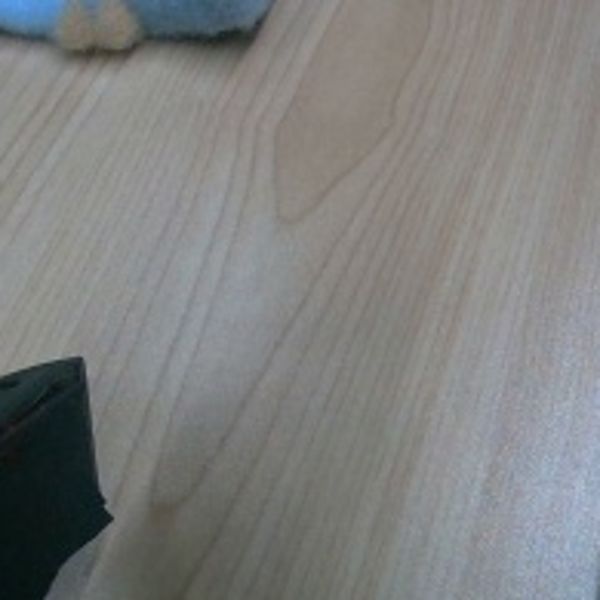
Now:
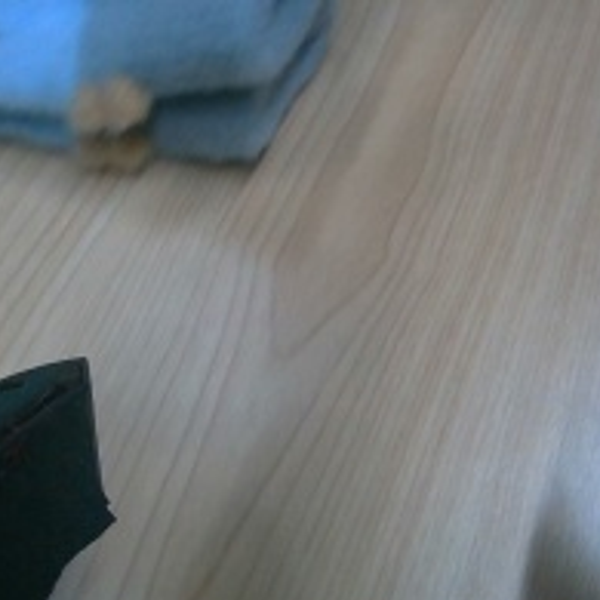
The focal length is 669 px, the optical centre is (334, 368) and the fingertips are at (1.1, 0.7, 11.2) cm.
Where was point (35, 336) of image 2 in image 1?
[25, 216]
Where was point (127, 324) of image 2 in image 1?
[123, 198]
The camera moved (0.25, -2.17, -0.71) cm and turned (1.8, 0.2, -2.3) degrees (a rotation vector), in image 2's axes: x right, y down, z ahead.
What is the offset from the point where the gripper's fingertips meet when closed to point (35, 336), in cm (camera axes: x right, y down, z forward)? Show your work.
Same point in image 1: (25, 216)
Lens distortion: small
Without the rotation = (25, 216) rotated by (-1.8, -0.2, 2.3) degrees = (30, 226)
Shift in y = 226 - 336 = -110 px
Pixels from centre = 226 - 368 = -142 px
Depth = (focal length * move down - pixels from centre * move ahead) / shift = (669 * (-2.17) - (-142) * (-0.71)) / (-110) = (-1451.73 - 100.82) / (-110) = -1552.55 / (-110) = 14.1 cm
Right of the camera = (x - centre x) * depth / focal length = (35 - 334) * 14.1 / 669 = -6.3 cm
Down from the camera = (y - centre y) * depth / focal length = (336 - 368) * 14.1 / 669 = -0.7 cm
Offset = (right, down, depth) - fingertips = (-6.3, -0.7, 14.1) - (1.1, 0.7, 11.2) = (-7.4, -1.4, 2.9) cm
If I closed now, would that point be between the fingertips? no
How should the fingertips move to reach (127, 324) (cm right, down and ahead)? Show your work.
Same point in image 1: (123, 198)
Lens distortion: small
Without the rotation = (123, 198) rotated by (-1.8, -0.2, 2.3) degrees = (129, 212)
Shift in y = 212 - 324 = -112 px
Pixels from centre = 212 - 368 = -156 px
Depth = (focal length * move down - pixels from centre * move ahead) / shift = (669 * (-2.17) - (-156) * (-0.71)) / (-112) = (-1451.73 - 110.76) / (-112) = -1562.49 / (-112) = 14.0 cm
Right of the camera = (x - centre x) * depth / focal length = (127 - 334) * 14.0 / 669 = -4.3 cm
Down from the camera = (y - centre y) * depth / focal length = (324 - 368) * 14.0 / 669 = -0.9 cm
Offset = (right, down, depth) - fingertips = (-4.3, -0.9, 14.0) - (1.1, 0.7, 11.2) = (-5.4, -1.6, 2.8) cm
If I closed now, would that point be between the fingertips? no
